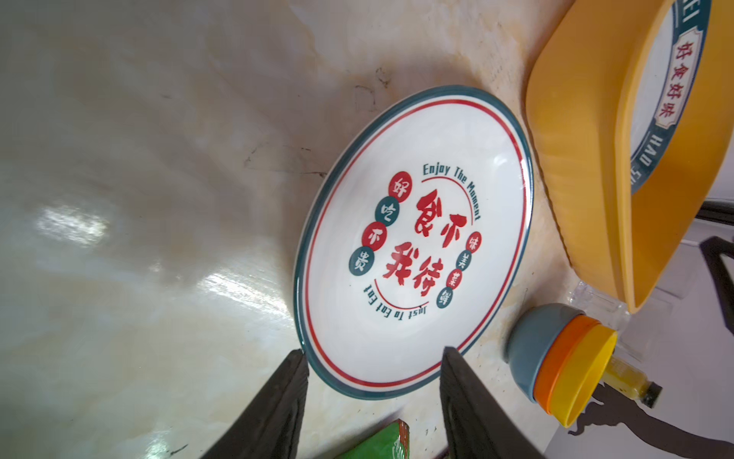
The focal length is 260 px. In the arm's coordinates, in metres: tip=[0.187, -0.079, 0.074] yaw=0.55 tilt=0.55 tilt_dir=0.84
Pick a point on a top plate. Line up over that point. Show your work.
Top plate: at (414, 238)
Where the gripper would land: (318, 296)
Gap right in the image: about 0.072 m
Gap up in the image: about 0.012 m
Image right, in the arm's axes = (cos(yaw), sin(yaw)) = (cos(0.55), sin(0.55)) = (0.853, 0.523)
Image up, in the arm's axes = (-sin(yaw), cos(yaw)) = (-0.523, 0.853)
Move = gap right * image right + gap up * image up = 0.072 * (0.853, 0.523) + 0.012 * (-0.523, 0.853) = (0.055, 0.048) m
Goal = tip + move = (0.187, -0.079) + (0.055, 0.048) = (0.242, -0.031) m
Distance to move = sqrt(0.055^2 + 0.048^2) = 0.073 m
Lined up to begin with (within 0.02 m)? 0.073 >= 0.02, so no
